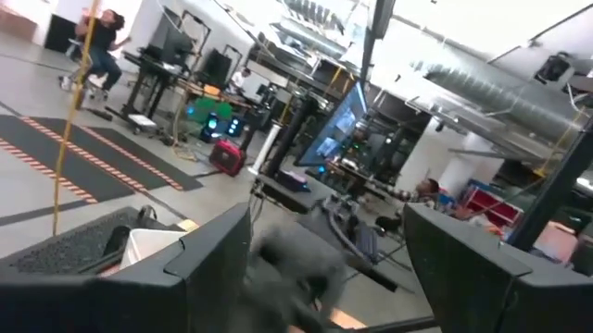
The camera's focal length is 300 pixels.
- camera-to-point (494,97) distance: 3.8m.
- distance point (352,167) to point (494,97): 2.0m.
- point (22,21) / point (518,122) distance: 7.4m.
